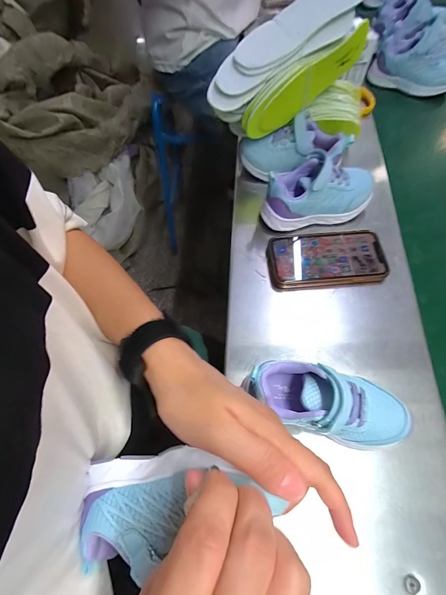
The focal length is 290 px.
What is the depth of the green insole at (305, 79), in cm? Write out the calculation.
Opposite edges: (242, 129), (367, 35)
Actual span across the view: about 20.6 cm
Span in pixels = sqrt((367 - 242)^2 + (129 - 35)^2) = 156 px
Distance from the camera = focal length * actual span / span in pixels = 290 * 20.6 / 156 = 38.3 cm
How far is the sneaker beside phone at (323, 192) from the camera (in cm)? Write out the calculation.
Opposite edges: (263, 201), (373, 184)
Actual span across the view: about 15.3 cm
Span in pixels = sqrt((373 - 263)^2 + (201 - 184)^2) = 111 px
Distance from the camera = focal length * actual span / span in pixels = 290 * 15.3 / 111 = 40.0 cm
